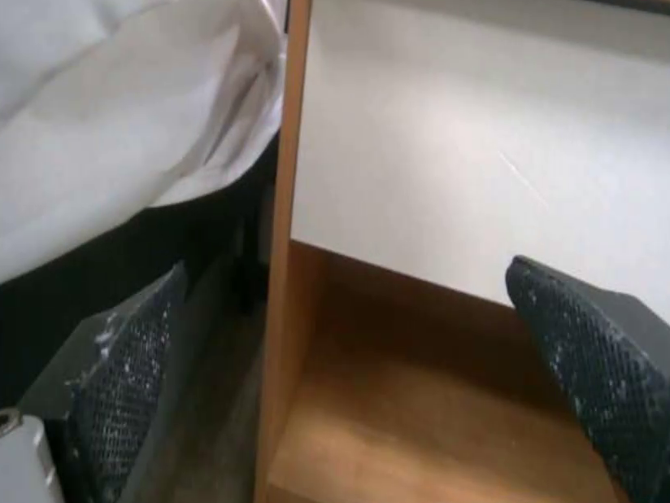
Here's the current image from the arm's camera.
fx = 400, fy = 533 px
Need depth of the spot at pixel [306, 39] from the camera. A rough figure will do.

254mm.

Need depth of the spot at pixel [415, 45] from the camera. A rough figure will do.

243mm.

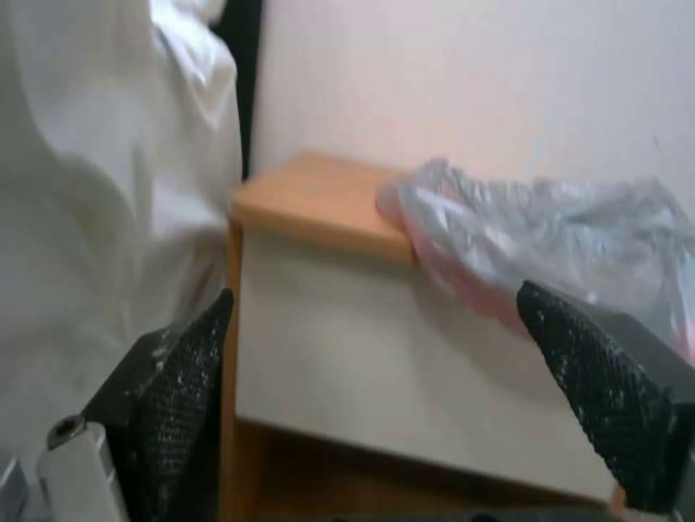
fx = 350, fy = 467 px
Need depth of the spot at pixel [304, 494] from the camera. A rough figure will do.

559mm.

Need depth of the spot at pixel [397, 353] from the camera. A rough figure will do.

325mm.

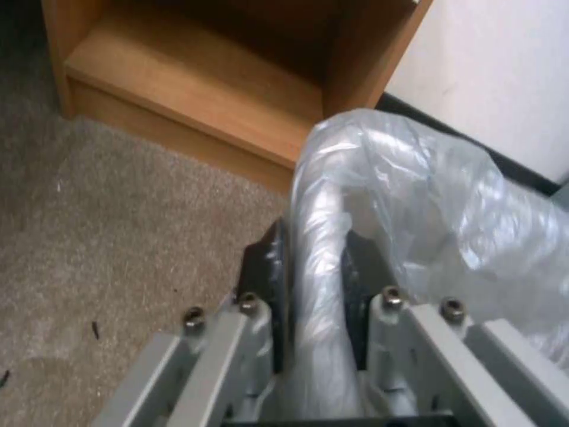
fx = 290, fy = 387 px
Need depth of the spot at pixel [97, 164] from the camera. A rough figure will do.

389mm.

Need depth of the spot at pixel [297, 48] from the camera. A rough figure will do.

600mm.

